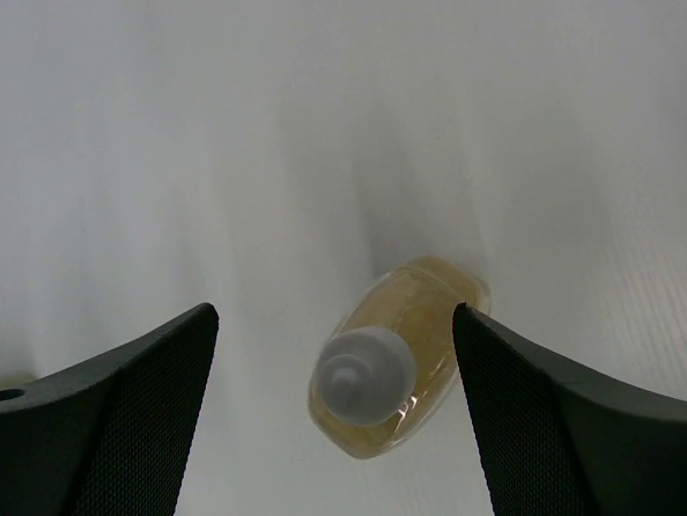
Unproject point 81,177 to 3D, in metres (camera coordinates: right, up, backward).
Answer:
(-0.256, 0.078, -0.436)

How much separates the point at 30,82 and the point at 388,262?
433mm

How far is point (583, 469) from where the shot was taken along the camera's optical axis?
7.3cm

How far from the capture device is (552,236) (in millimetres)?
292

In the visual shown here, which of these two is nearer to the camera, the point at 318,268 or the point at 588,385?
the point at 588,385

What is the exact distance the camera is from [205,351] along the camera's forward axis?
0.141m

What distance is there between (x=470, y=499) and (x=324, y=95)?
1.013 ft

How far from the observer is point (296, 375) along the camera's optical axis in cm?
34.3

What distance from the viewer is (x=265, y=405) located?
35.0cm

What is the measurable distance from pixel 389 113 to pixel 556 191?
12.9 centimetres

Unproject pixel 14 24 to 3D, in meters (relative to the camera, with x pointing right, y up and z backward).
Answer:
(-0.358, 0.254, -0.488)

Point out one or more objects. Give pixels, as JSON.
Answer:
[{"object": "white cap", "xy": [385, 360]}]

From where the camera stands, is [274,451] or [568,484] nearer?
[568,484]

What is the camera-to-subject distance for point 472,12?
1.051ft

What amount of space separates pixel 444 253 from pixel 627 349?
12.5 centimetres

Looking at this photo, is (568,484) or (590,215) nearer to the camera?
(568,484)

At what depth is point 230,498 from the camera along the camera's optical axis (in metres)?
0.355

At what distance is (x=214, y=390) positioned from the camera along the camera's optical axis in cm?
36.7
